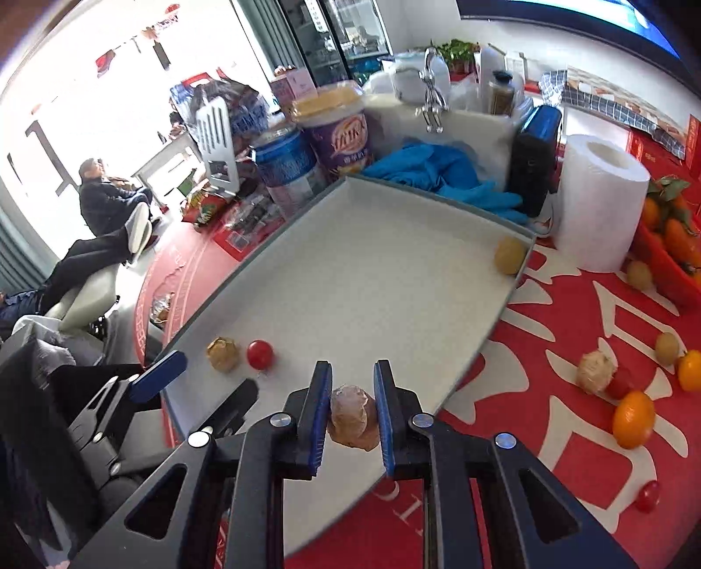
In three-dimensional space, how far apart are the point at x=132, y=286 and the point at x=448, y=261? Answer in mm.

2161mm.

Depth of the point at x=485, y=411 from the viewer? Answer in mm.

146mm.

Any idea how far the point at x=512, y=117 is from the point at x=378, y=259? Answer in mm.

193mm.

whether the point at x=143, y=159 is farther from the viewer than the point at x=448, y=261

Yep.

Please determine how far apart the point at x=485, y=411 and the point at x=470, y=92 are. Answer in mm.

261mm.

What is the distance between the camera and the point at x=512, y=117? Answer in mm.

176mm.

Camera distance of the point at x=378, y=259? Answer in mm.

239mm.

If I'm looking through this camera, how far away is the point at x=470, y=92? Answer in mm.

174mm.

